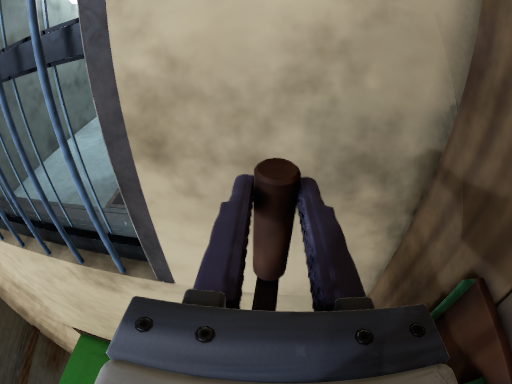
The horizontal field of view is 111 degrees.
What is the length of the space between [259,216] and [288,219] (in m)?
0.018

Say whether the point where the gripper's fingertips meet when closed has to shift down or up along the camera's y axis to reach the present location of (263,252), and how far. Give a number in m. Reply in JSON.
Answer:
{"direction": "down", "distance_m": 0.044}

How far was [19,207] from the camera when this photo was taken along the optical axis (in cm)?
51.2

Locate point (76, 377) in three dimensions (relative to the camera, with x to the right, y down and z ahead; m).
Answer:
(-0.947, 0.979, 0.915)

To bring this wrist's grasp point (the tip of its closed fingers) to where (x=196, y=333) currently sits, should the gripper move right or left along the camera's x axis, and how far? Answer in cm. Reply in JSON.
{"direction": "left", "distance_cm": 2.6}

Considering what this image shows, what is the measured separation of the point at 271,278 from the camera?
0.195m

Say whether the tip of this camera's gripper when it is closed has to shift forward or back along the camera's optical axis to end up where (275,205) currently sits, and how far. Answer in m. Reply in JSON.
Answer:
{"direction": "back", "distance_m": 0.020}

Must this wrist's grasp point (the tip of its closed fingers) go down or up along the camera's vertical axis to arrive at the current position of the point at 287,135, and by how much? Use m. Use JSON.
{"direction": "up", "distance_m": 0.072}

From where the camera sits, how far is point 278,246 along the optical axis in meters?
0.171

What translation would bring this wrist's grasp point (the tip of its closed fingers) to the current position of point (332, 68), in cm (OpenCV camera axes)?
(7.8, -14.3, 11.1)

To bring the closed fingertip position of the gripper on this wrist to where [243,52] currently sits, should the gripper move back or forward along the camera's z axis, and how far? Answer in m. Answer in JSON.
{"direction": "forward", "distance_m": 0.109}

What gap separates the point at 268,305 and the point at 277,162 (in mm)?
105

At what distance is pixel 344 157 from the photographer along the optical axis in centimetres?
35.3

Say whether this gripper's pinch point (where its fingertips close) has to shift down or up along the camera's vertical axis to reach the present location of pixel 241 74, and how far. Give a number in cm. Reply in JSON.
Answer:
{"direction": "up", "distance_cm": 13.8}

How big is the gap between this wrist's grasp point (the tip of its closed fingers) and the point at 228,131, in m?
0.198

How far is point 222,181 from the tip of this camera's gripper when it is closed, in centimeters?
23.7

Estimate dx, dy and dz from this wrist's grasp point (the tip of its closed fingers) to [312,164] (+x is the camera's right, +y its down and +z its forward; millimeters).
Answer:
(67, -36, 197)

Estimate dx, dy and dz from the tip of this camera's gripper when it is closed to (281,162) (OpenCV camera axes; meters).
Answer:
(0.002, -0.015, -0.015)

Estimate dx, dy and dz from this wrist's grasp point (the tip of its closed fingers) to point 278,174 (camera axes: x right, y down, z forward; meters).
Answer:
(0.000, -0.007, -0.024)

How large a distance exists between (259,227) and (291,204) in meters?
0.027
